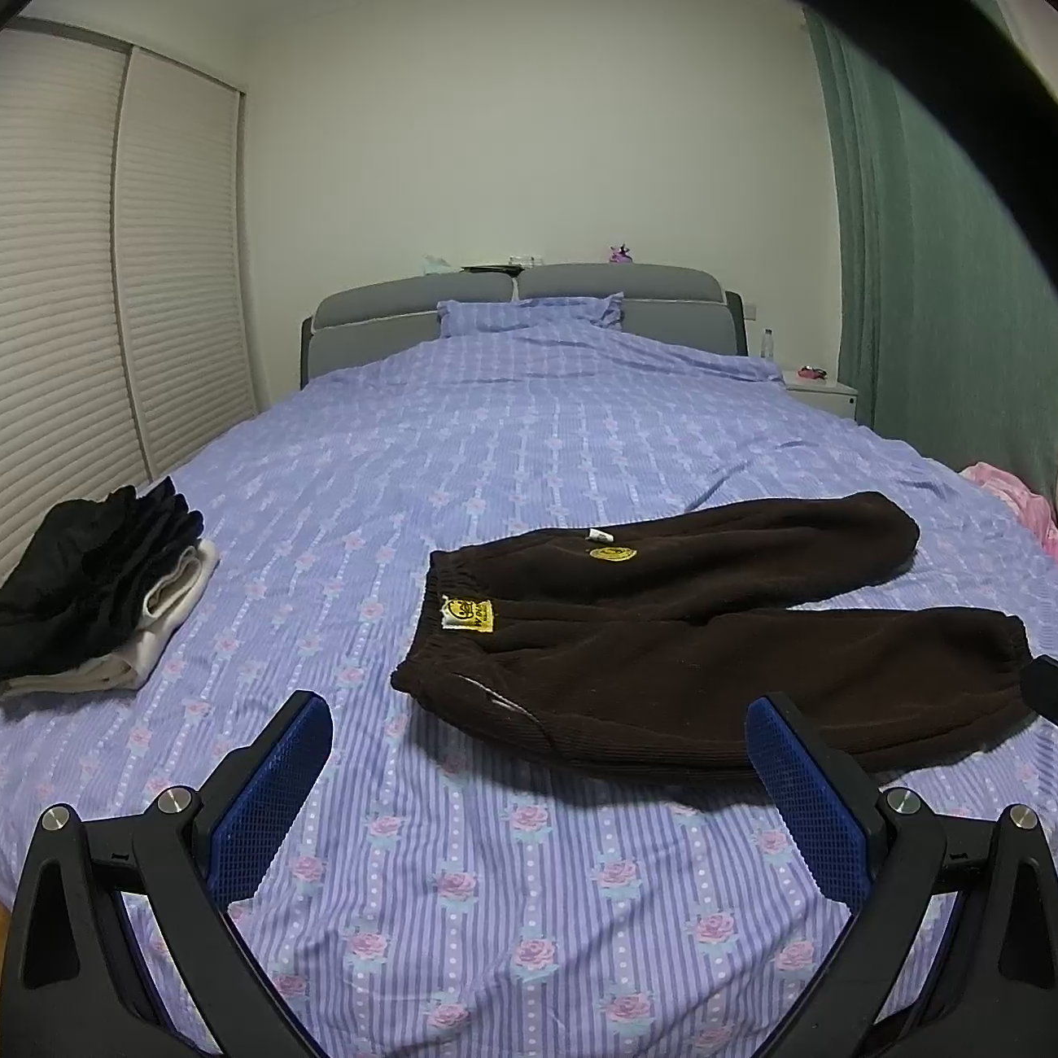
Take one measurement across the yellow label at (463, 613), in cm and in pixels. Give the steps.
True size ~ 4.1 cm
Endpoints: (441, 612), (495, 616)
Size in pixels = sqrt((495 - 441)**2 + (616 - 612)**2) = 54 px
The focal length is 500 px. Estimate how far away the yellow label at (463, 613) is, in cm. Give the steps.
Distance = focal length * true size / size in pixels = 500 * 4.1 / 54 = 38.0 cm
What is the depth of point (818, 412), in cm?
108.9
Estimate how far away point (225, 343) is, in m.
1.87
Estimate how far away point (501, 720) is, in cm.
27.9
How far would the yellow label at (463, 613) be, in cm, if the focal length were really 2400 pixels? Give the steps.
Distance = focal length * true size / size in pixels = 2400 * 4.1 / 54 = 182.2 cm
